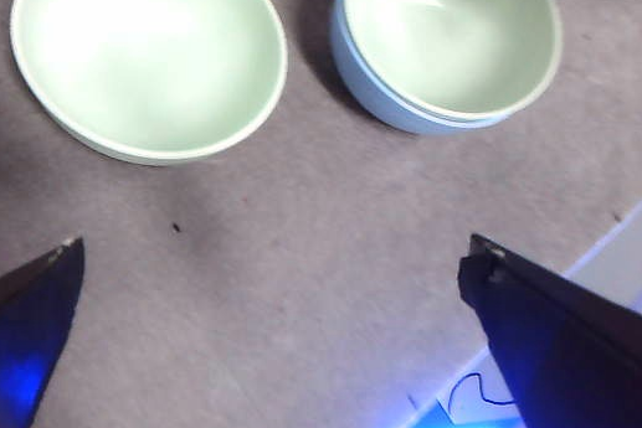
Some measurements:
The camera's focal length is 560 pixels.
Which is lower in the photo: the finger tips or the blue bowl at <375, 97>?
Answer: the finger tips
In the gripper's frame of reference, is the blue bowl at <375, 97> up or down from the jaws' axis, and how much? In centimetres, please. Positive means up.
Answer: -2.3
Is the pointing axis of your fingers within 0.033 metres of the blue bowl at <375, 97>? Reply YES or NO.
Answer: NO
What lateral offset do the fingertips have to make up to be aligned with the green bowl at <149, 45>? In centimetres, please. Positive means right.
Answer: -7.6
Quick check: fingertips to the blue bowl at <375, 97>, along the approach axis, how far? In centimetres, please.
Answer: 21.8
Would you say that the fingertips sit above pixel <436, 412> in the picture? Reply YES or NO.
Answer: YES
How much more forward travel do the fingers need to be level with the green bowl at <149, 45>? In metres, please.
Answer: 0.225
